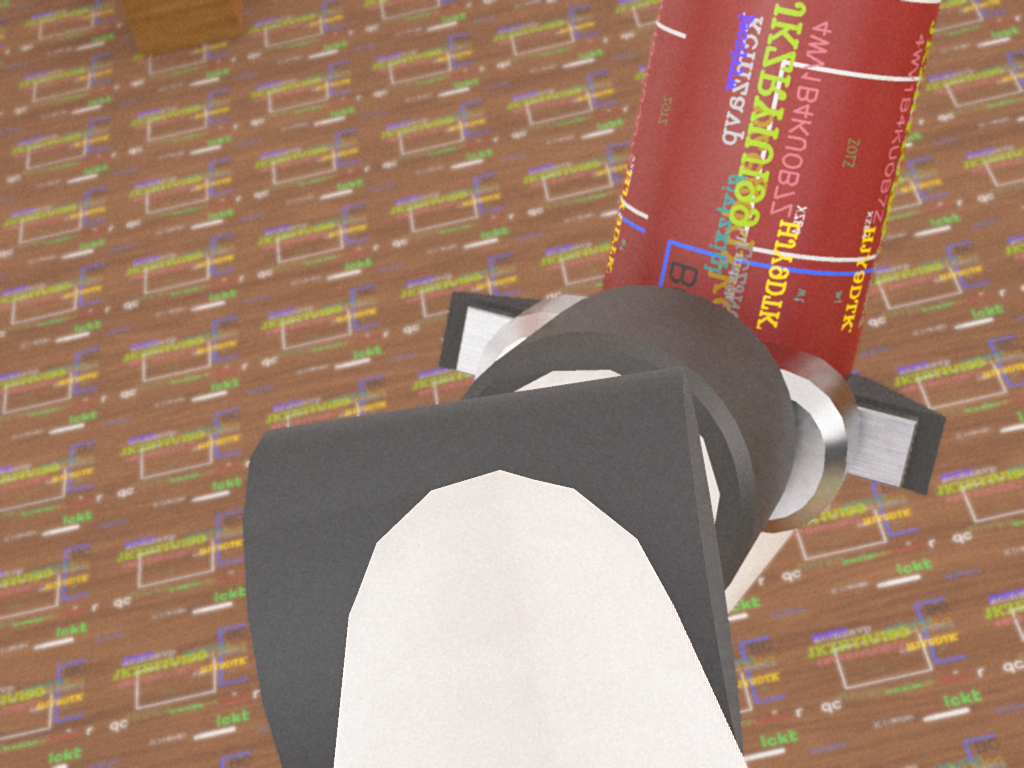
pixel x=394, y=578 z distance from camera - 0.35 metres
z offset pixel x=162, y=438 from pixel x=395, y=457 - 2.16 metres
camera depth of pixel x=142, y=620 - 2.34 metres
pixel x=437, y=340 to pixel x=162, y=438 dist - 0.35 metres
straight-line distance pixel x=395, y=457 to pixel x=158, y=262 - 2.48 metres
pixel x=369, y=214 camera depth - 2.82 metres
pixel x=158, y=262 range from camera - 2.83 metres
